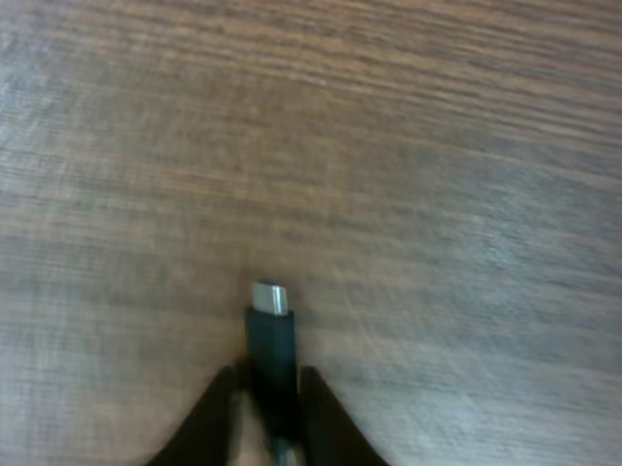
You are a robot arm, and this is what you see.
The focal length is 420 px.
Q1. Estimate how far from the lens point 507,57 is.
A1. 96 mm

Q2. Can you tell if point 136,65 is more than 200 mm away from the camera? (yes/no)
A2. No

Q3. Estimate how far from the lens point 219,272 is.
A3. 94 mm

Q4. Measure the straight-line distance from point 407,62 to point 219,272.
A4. 62 mm

